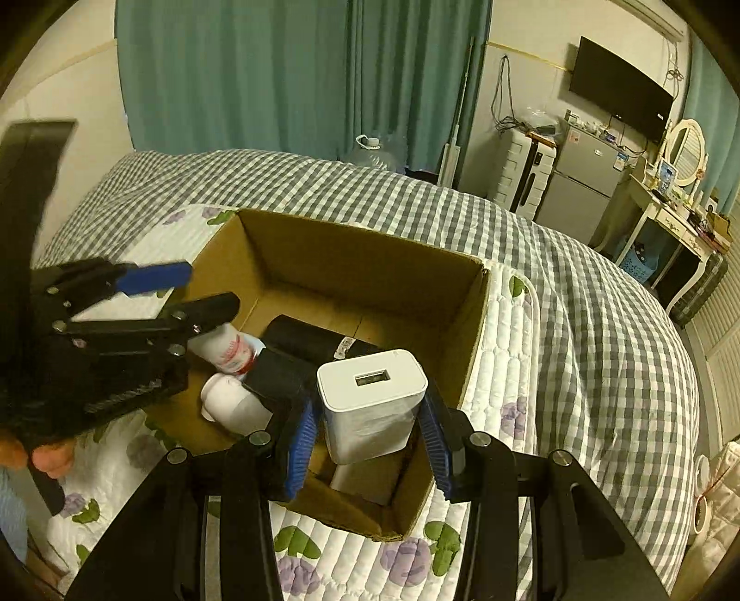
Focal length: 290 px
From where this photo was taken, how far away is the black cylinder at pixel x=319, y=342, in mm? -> Roughly 253 millimeters from the viewpoint.
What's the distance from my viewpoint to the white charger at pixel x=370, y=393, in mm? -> Somewhere near 99 millimeters.
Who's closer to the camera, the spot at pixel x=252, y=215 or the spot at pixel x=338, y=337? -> The spot at pixel x=252, y=215 is closer to the camera.
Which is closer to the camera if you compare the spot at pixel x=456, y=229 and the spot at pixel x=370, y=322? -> The spot at pixel x=370, y=322 is closer.
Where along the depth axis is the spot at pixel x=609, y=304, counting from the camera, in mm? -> I'd say 254 millimeters.
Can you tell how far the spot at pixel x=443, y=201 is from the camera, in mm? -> It's about 398 millimeters away.
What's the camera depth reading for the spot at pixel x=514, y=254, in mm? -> I'd estimate 332 millimeters.
